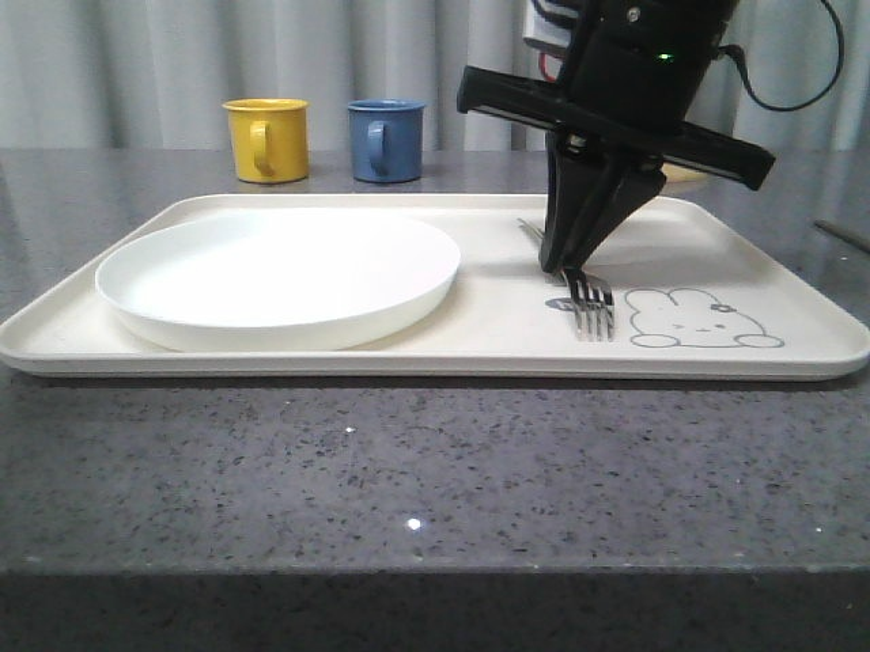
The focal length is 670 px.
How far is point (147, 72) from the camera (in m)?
0.804
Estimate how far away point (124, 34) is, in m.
0.798
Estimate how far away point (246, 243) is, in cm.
42.3
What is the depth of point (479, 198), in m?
0.506
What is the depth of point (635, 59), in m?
0.299
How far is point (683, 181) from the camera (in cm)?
62.3
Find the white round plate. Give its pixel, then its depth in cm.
(167, 276), 38.1 cm
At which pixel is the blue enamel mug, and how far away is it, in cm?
(386, 135), 59.4 cm
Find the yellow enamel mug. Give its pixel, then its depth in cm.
(269, 136), 58.9 cm
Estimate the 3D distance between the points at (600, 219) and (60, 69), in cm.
67.9
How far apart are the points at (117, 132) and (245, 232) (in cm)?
52.2
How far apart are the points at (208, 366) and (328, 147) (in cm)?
55.6
